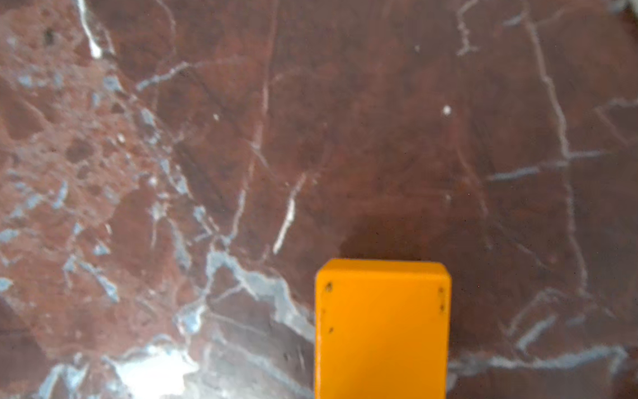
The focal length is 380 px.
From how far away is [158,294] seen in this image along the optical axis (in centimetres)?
10.5

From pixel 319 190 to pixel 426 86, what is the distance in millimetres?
36

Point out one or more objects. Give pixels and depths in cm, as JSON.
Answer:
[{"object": "table", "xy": [157, 371], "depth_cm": 10.6}, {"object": "orange block", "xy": [381, 388], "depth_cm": 7.8}]

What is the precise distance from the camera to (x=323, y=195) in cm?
9.7

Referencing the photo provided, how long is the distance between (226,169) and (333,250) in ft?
0.109

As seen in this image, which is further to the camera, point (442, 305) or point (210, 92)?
point (210, 92)

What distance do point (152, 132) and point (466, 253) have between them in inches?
3.31

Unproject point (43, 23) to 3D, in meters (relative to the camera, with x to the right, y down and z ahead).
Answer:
(-0.066, -0.040, 0.108)

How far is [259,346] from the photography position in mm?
101

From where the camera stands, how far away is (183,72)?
10.2 cm

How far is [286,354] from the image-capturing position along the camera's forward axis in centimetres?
10.0

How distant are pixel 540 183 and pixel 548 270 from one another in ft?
0.068

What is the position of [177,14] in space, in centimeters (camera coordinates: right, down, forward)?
(-3.3, -4.2, 10.2)

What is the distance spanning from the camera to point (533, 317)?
0.290 feet

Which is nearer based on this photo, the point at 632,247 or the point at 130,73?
the point at 632,247

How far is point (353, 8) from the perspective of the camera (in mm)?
95

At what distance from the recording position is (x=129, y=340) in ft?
0.351
